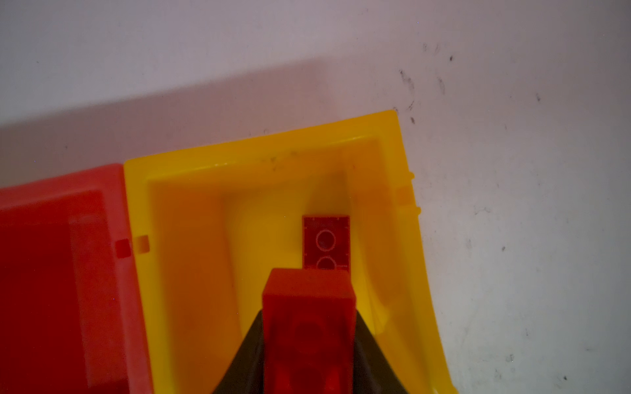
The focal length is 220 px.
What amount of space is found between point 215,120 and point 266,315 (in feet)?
0.491

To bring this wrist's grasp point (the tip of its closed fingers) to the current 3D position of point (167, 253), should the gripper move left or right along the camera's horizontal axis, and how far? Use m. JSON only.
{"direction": "left", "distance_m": 0.059}

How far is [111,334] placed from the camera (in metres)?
0.168

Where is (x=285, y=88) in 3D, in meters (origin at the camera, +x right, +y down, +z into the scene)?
(-0.015, -0.080, 0.175)

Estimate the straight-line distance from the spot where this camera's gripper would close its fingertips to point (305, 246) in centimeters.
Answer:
5.3

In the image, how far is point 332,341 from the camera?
0.243 ft

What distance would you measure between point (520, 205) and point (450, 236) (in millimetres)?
57

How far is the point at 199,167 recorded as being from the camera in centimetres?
9.4

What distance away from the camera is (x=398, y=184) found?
93mm

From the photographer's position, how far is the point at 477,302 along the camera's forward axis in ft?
0.544

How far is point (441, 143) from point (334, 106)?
87 millimetres

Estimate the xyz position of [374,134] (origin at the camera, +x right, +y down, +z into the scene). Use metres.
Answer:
(0.030, -0.024, 0.094)

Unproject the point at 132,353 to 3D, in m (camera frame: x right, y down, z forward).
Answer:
(-0.071, 0.062, 0.093)

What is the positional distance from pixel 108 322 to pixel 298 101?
0.215 metres

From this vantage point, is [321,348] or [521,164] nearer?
[321,348]

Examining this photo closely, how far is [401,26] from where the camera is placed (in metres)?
0.175

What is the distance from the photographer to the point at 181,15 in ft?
0.591

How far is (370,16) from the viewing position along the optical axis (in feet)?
0.576

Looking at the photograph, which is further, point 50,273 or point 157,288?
point 50,273

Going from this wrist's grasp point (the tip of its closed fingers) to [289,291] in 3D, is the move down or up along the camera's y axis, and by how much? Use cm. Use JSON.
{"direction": "up", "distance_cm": 2.0}

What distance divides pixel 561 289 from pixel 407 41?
0.690 ft

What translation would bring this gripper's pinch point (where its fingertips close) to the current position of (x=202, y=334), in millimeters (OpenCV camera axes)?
(-50, 16, 18)

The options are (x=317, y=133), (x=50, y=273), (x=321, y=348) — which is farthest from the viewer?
(x=50, y=273)

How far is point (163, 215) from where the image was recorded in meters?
0.100

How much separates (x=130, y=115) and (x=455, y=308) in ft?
0.947

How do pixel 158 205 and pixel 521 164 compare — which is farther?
pixel 521 164

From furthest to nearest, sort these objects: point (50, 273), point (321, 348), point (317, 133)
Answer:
point (50, 273), point (317, 133), point (321, 348)
